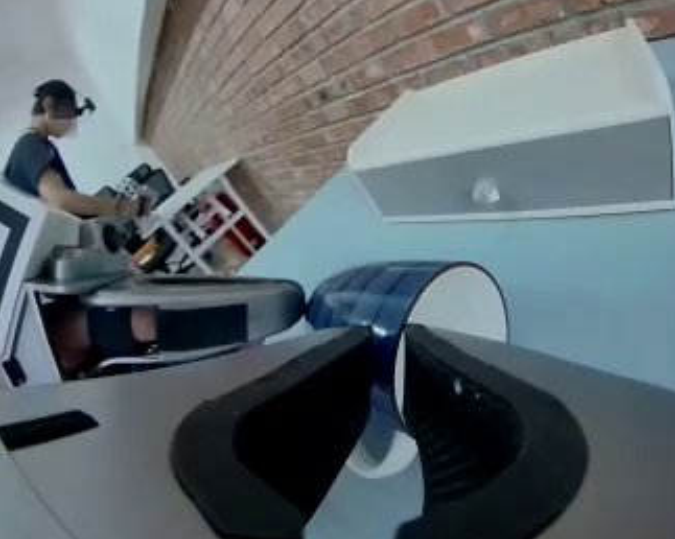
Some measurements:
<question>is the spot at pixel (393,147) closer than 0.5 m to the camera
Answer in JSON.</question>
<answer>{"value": true}</answer>
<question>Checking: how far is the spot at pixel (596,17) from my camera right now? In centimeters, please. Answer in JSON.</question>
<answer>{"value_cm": 23.4}</answer>
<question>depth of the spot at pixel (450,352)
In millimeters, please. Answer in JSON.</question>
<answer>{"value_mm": 92}</answer>
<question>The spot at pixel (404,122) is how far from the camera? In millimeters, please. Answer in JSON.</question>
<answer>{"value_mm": 260}</answer>
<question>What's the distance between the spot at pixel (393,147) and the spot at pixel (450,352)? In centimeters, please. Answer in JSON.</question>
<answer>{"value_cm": 19.2}</answer>
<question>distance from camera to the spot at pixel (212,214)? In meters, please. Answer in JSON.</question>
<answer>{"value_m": 1.669}</answer>
